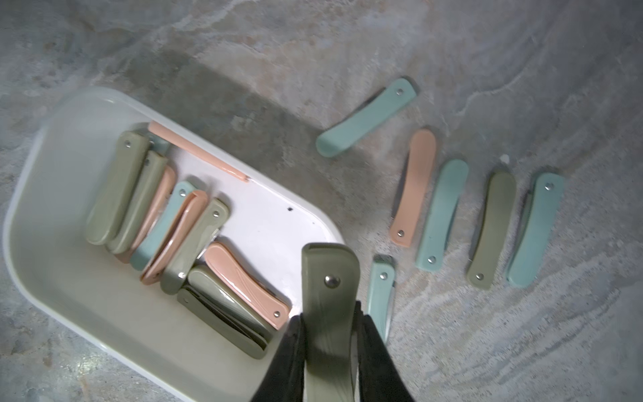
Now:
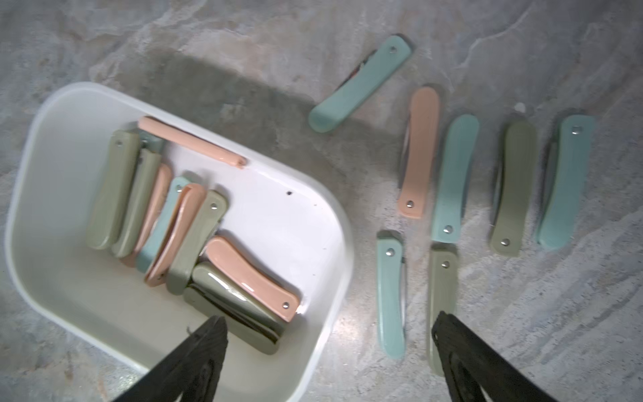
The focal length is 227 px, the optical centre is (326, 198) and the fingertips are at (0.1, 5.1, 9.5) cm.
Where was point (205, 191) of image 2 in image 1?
[208, 198]
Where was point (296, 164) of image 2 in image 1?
[299, 183]
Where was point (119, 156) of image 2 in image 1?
[126, 157]
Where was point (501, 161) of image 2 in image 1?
[484, 205]
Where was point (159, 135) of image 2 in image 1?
[167, 139]
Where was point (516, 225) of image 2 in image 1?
[490, 263]
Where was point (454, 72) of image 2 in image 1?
[452, 119]
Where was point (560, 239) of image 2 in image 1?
[525, 279]
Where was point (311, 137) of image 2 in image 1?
[316, 160]
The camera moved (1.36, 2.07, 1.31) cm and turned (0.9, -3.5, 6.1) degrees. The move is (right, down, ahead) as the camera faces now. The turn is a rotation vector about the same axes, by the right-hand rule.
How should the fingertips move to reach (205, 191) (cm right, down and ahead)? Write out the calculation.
Match in image 1: (208, 198)
Lens distortion: small
Without the rotation = (208, 198) rotated by (-0.9, 3.5, -6.1) degrees = (226, 213)
Shift in y = 213 - 191 = 22 px
Pixels from centre = 213 - 198 = 15 px
Depth = (focal length * move down - pixels from centre * move ahead) / shift = (227 * 2.07 - 15 * 1.31) / 22 = (469.89 - 19.65) / 22 = 450.24 / 22 = 20.5 cm
Right of the camera = (x - centre x) * depth / focal length = (205 - 326) * 20.5 / 227 = -10.9 cm
Down from the camera = (y - centre y) * depth / focal length = (191 - 198) * 20.5 / 227 = -0.6 cm
From the fingertips = (right, down, depth) - fingertips = (-10.9, -0.6, 20.5) - (0.1, 5.1, 9.5) = (-11.0, -5.7, 11.0) cm
If I closed now, would that point be between the fingertips? no
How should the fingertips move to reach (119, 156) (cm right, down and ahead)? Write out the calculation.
Match in image 1: (126, 157)
Lens distortion: small
Without the rotation = (126, 157) rotated by (-0.9, 3.5, -6.1) degrees = (147, 182)
Shift in x = 147 - 119 = 28 px
Pixels from centre = 147 - 326 = -179 px
Depth = (focal length * move right - pixels from centre * move ahead) / shift = (227 * 1.36 - (-179) * 1.31) / 28 = (308.72 - (-234.49)) / 28 = 543.21 / 28 = 19.4 cm
Right of the camera: about -17.9 cm
Down from the camera: about -3.3 cm
From the fingertips = (right, down, depth) - fingertips = (-17.9, -3.3, 19.4) - (0.1, 5.1, 9.5) = (-18.0, -8.4, 9.9) cm
If I closed now, would that point be between the fingertips? no
